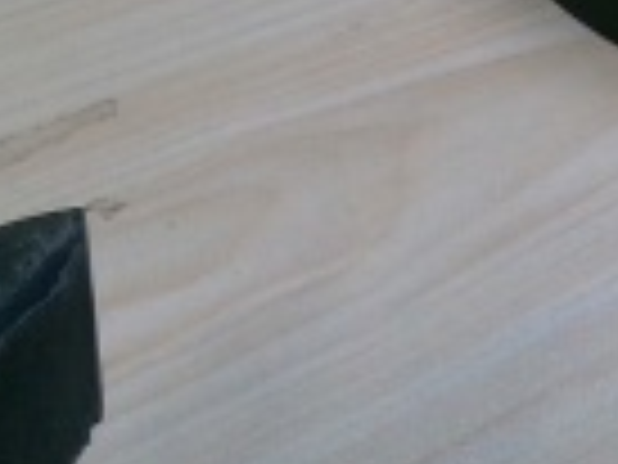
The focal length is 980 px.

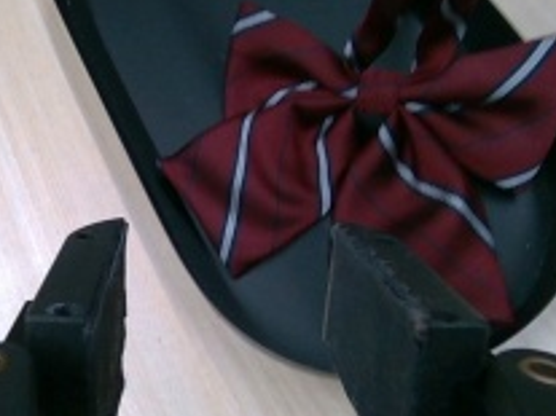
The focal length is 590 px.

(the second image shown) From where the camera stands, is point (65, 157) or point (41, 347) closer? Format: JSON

{"answer": "point (41, 347)"}

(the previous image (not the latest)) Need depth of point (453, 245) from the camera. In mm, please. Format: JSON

{"answer_mm": 183}

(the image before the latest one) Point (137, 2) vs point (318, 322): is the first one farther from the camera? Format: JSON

{"answer": true}

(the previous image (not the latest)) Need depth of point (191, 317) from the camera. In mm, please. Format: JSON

{"answer_mm": 181}

